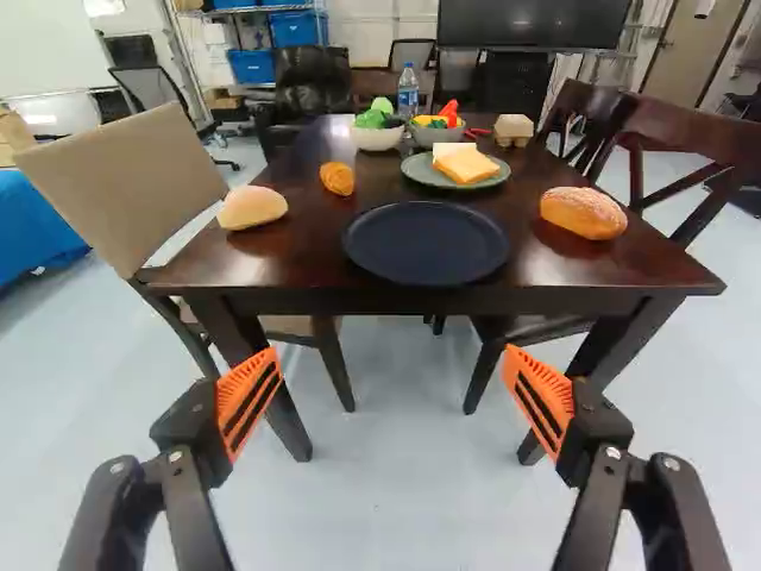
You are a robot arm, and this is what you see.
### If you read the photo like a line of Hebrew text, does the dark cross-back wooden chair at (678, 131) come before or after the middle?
before

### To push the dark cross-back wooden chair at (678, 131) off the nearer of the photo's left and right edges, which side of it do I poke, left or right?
left

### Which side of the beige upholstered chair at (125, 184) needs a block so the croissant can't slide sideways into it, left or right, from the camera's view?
right

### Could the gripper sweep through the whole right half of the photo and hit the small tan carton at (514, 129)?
yes

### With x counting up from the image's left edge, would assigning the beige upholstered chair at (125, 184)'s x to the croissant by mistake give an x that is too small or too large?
too small

